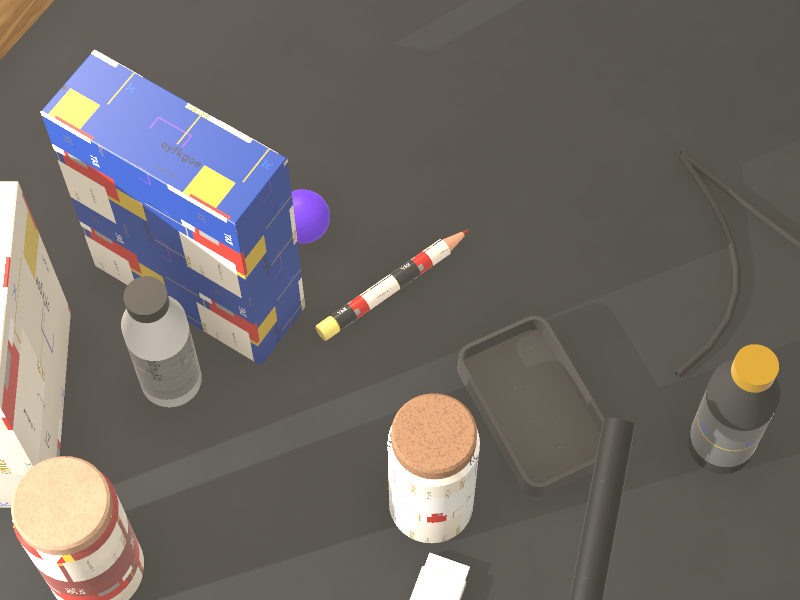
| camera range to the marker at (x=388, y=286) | 1.32 meters |
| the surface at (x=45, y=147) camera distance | 1.39 meters |
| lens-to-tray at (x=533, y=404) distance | 1.28 meters |
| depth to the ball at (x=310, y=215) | 1.31 meters |
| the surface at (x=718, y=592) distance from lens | 1.22 meters |
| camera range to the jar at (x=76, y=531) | 1.09 meters |
